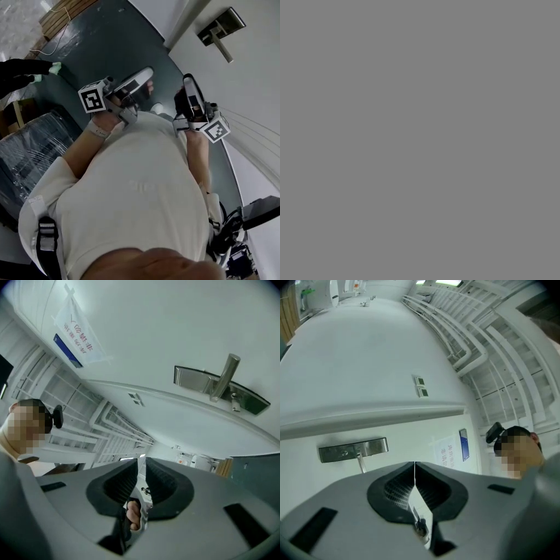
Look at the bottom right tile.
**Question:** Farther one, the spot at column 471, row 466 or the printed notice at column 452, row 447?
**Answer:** the spot at column 471, row 466

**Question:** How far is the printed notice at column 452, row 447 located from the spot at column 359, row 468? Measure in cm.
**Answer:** 69.1 centimeters

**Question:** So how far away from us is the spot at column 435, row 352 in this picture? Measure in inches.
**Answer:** 41.3 inches

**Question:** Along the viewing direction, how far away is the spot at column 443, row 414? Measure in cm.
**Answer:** 77.1 centimeters

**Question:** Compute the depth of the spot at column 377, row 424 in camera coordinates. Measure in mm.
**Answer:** 443 millimeters

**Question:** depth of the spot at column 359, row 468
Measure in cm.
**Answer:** 31.3 centimeters

